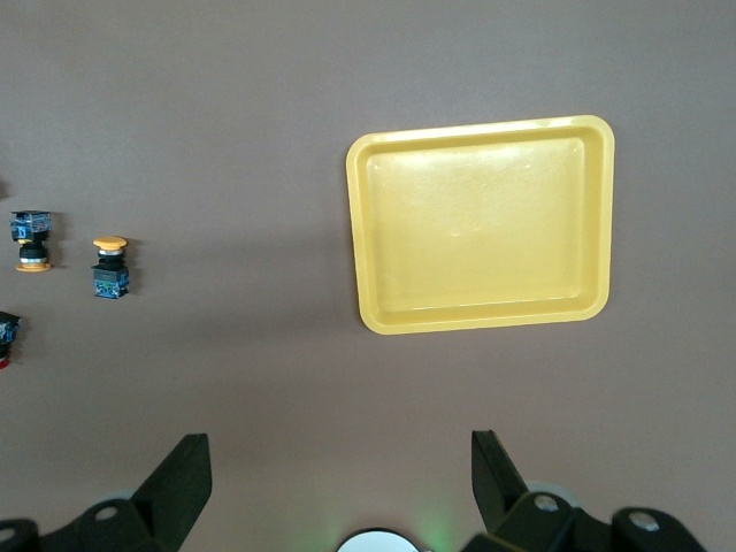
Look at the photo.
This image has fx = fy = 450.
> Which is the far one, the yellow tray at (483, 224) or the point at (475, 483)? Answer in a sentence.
The yellow tray at (483, 224) lies farther out.
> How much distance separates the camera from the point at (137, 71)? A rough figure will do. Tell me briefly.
Somewhere near 561 mm.
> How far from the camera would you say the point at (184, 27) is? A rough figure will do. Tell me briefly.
Somewhere near 547 mm.
